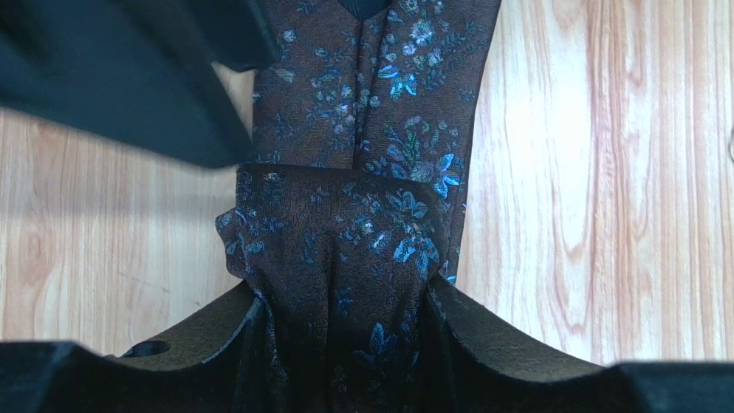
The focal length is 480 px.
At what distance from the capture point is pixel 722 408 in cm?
3.2

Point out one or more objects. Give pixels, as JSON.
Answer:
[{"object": "tie", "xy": [349, 295]}]

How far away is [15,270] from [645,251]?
218 millimetres

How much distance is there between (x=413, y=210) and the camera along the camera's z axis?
12.3 cm

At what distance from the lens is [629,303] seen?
15.8 cm

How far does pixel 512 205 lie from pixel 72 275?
0.508 feet

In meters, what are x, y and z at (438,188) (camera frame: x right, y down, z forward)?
(0.022, -0.006, 0.153)

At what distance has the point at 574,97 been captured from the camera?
0.161 m

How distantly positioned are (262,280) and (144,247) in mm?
76

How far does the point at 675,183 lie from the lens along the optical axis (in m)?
0.159

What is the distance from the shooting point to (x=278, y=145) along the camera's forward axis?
157 mm

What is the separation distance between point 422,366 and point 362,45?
0.103 meters

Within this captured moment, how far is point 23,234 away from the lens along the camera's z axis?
0.548 ft

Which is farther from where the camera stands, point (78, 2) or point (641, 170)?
point (641, 170)

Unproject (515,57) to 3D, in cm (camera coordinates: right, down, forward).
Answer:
(5.0, -5.0, 16.2)

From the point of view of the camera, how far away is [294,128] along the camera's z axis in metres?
0.157

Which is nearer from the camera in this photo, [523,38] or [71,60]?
[71,60]

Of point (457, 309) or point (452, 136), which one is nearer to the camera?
point (457, 309)
